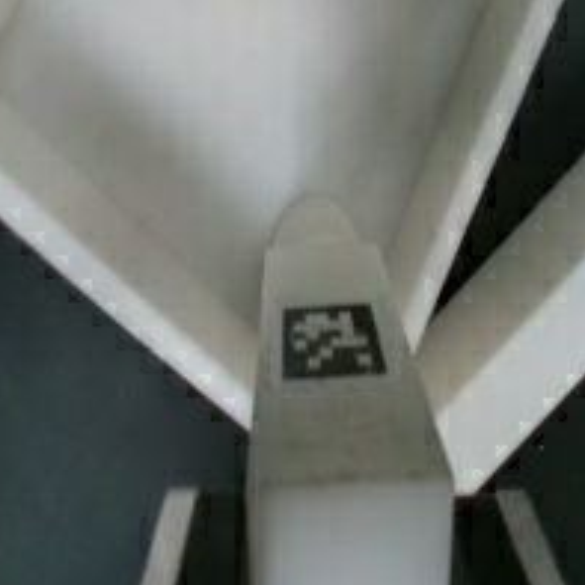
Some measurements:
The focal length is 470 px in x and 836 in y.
[INFO] shallower of the spot at pixel (48, 173) and the spot at pixel (123, 381): The spot at pixel (48, 173)
[INFO] the spot at pixel (556, 378) observed depth: 139 millimeters
[INFO] distance camera to the spot at pixel (268, 161): 146 millimeters
[INFO] point-to-point distance the spot at pixel (556, 378)–the spot at pixel (123, 381): 139 millimeters
